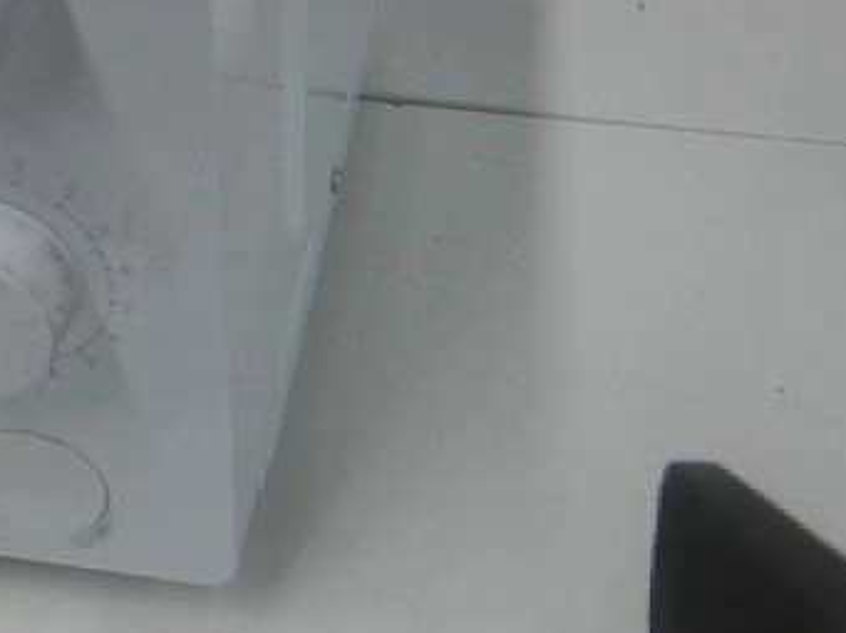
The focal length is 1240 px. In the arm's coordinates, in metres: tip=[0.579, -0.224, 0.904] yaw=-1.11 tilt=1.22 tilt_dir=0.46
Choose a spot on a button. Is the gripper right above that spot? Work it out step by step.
Button: at (38, 490)
Where the gripper would land: below the picture
Offset right in the picture ~ -0.055 m
Offset up in the picture ~ 0.104 m
Picture right, in the arm's axes = (cos(yaw), sin(yaw)) = (cos(-1.11), sin(-1.11)) = (0.445, -0.896)
Picture up, in the arm's axes = (-sin(yaw), cos(yaw)) = (0.896, 0.445)
Move = offset right * picture right + offset up * picture up = -0.055 * (0.445, -0.896) + 0.104 * (0.896, 0.445) = (0.069, 0.096) m
Goal = tip + move = (0.579, -0.224) + (0.069, 0.096) = (0.648, -0.128) m
Distance to move = sqrt(0.069**2 + 0.096**2) = 0.118 m
Lined up (within 0.02 m)? 0.118 >= 0.02, so no
